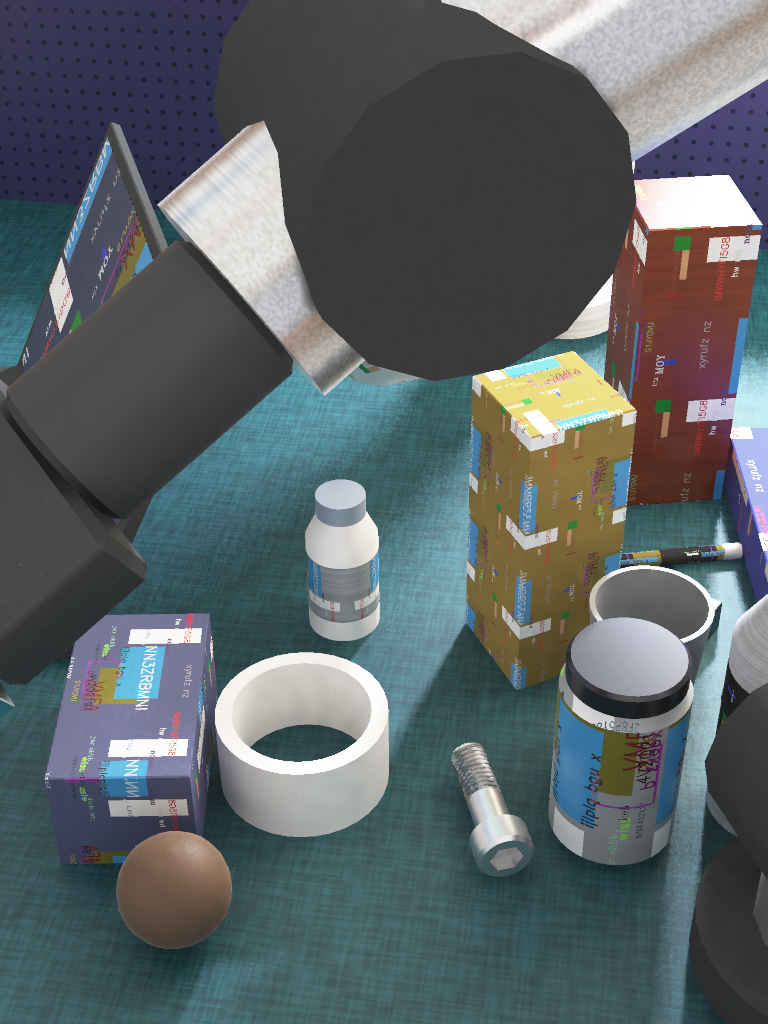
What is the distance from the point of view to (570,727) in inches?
30.02

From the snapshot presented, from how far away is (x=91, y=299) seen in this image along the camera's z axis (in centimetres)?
105.0

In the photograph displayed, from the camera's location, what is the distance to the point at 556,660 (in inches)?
35.95

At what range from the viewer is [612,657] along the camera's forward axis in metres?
0.756

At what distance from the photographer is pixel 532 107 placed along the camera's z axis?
41.8 cm

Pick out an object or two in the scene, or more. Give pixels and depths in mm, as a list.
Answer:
- bottle (342, 563): 914 mm

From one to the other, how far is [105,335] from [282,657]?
17.22 inches

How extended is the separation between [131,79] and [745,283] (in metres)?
0.647

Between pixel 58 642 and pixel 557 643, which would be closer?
pixel 58 642

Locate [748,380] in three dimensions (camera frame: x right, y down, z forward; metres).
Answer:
(0.281, -0.101, 1.187)

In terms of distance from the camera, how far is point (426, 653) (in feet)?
3.086

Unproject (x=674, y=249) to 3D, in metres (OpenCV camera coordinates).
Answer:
(0.178, -0.160, 0.942)

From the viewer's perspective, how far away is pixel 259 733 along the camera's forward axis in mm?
881

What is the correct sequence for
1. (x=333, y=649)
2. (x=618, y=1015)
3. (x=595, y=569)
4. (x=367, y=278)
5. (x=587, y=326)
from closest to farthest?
(x=367, y=278)
(x=618, y=1015)
(x=595, y=569)
(x=333, y=649)
(x=587, y=326)

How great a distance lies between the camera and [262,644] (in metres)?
0.949

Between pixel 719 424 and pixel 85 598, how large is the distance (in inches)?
25.91

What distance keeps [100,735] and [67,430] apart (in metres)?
0.380

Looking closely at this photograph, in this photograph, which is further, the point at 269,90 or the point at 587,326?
the point at 587,326
